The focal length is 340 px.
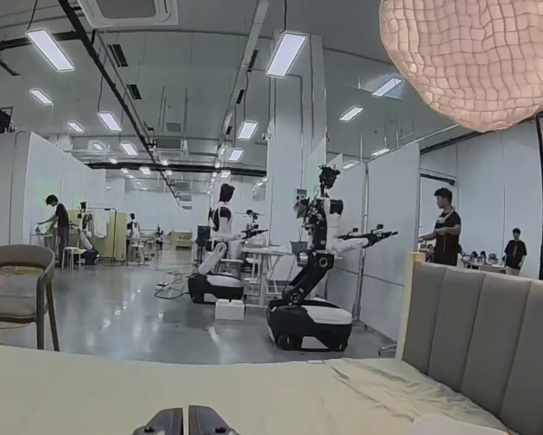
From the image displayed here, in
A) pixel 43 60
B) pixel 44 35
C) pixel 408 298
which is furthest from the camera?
pixel 43 60

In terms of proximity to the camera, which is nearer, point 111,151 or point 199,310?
point 199,310

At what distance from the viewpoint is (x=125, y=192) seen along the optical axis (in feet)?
24.664

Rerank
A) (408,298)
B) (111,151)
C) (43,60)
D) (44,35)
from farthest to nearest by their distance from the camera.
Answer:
(111,151), (43,60), (44,35), (408,298)

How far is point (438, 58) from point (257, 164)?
23.733ft

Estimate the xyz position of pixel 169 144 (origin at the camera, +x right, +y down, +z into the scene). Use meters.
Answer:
(-2.538, -1.928, 8.238)

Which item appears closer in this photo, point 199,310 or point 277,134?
point 199,310

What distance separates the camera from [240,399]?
29.24 inches

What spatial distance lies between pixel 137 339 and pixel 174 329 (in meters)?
0.467

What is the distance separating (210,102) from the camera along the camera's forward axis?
27.456ft

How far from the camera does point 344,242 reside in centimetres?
267.6

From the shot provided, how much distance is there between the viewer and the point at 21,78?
6066mm

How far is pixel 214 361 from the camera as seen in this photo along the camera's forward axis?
2.189 metres

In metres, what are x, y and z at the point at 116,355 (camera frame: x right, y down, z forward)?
(-1.098, 0.994, 2.088)

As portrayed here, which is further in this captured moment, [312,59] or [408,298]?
[312,59]

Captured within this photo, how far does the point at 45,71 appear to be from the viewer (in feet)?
19.532

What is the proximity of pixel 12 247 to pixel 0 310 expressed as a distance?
0.557 metres

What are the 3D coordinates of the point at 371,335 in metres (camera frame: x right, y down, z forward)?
(1.041, 1.127, 3.158)

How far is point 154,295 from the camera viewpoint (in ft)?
14.221

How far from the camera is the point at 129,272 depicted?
6090 mm

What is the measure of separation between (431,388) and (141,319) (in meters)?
2.969

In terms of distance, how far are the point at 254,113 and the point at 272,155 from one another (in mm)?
1623

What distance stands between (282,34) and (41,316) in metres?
4.021
